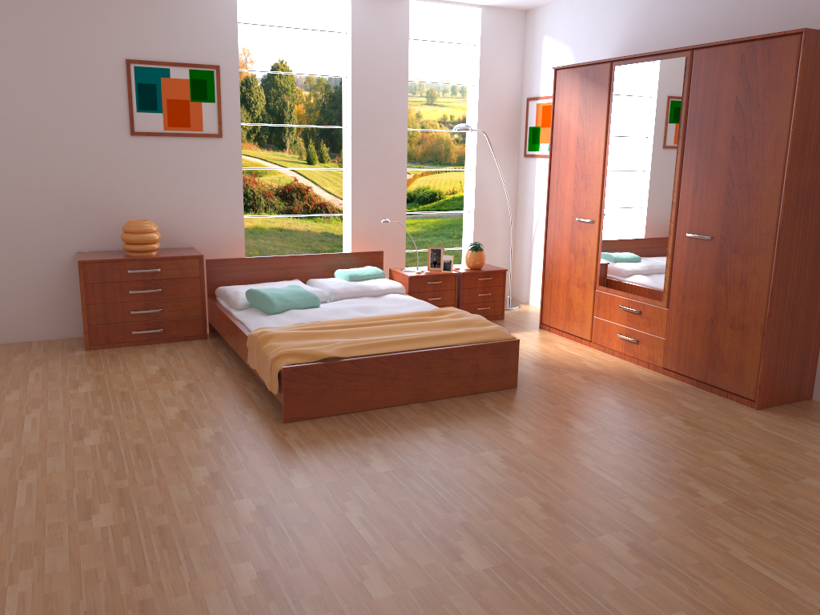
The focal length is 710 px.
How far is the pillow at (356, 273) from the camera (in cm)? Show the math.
Opposite edges: (334, 277), (383, 271)
Physical span: about 38.4 cm
Span in the image = sqrt((383 - 334)^2 + (277 - 271)^2) = 49 px
Depth = focal length * physical span / span in the image = 710 * 38.4 / 49 = 556.4 cm
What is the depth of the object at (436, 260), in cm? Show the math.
Opposite edges: (436, 246), (435, 271)
Physical span: about 19.5 cm
Span in the image = sqrt((436 - 435)^2 + (271 - 246)^2) = 25 px
Depth = focal length * physical span / span in the image = 710 * 19.5 / 25 = 553.8 cm
